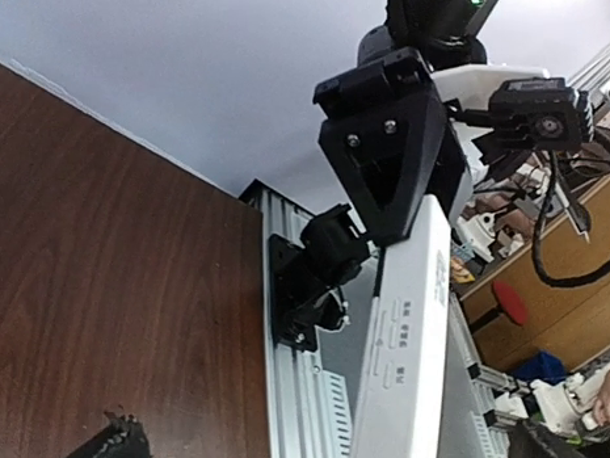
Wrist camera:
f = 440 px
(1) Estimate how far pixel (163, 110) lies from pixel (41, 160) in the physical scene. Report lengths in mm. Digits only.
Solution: 234
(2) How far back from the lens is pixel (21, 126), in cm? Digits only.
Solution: 47.4
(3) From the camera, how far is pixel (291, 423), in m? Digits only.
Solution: 0.478
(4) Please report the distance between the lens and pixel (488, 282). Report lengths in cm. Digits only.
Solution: 281.0
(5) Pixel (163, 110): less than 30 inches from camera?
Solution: Yes
